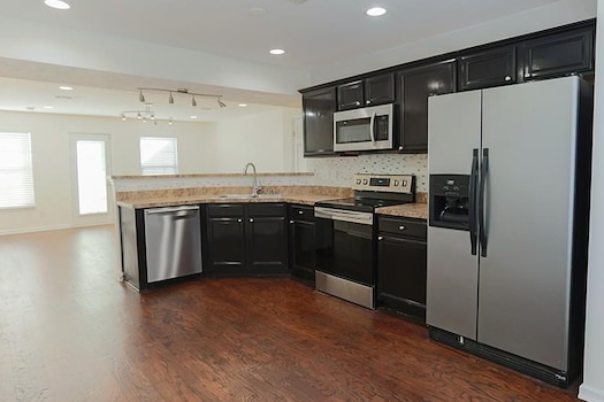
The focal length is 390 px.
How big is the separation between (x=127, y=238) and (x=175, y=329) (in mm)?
1664

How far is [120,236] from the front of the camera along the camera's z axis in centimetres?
466

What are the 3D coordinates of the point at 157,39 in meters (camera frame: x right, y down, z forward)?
(-1.38, -1.55, 3.81)

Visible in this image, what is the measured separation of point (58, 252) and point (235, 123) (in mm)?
4922

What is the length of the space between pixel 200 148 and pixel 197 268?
655 centimetres

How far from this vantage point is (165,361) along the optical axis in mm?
2728

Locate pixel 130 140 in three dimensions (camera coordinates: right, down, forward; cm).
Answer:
(-397, -142, 938)

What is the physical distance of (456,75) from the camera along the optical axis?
316cm

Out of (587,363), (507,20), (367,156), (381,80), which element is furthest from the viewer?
(367,156)

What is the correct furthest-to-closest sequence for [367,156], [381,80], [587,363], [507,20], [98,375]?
[367,156], [381,80], [507,20], [98,375], [587,363]

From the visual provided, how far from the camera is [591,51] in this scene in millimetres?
2384

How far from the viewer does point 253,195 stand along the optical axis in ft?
16.4

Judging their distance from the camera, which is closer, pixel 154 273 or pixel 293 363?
pixel 293 363

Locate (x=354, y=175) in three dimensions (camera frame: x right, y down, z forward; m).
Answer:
(0.63, -0.31, 4.59)

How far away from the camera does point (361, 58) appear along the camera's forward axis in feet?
14.5

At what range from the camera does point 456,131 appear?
2.64 m

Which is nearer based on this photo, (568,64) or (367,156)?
(568,64)

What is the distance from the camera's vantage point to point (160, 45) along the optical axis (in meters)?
3.96

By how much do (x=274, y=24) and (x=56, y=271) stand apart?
13.5 feet

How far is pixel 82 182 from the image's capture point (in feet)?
28.9

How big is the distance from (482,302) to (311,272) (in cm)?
206

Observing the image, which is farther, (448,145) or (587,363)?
(448,145)

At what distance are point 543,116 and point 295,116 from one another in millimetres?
6021
